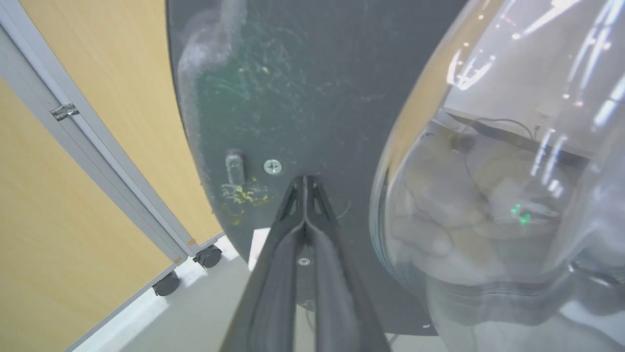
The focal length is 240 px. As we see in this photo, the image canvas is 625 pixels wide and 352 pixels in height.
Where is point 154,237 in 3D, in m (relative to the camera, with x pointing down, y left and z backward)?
(0.127, 0.293, -0.444)

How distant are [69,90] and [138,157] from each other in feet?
0.420

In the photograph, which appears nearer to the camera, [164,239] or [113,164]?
[113,164]

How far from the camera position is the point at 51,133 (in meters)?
0.307

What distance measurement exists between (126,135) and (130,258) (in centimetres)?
24.5

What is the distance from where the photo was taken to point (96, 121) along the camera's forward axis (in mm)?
319

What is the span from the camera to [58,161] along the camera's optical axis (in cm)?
30.7

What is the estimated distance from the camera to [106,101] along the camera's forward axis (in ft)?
1.054

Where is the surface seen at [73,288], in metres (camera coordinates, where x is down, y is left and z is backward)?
(0.210, 0.420, -0.402)

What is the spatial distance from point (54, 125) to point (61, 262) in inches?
8.90

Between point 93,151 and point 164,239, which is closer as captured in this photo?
point 93,151

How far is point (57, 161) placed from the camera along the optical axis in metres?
0.306

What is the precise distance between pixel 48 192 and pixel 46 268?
150mm

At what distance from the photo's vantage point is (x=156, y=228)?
0.437m

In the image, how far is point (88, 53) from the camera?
321 mm

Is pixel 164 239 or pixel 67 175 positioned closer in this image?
pixel 67 175

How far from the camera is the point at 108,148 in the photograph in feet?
1.090
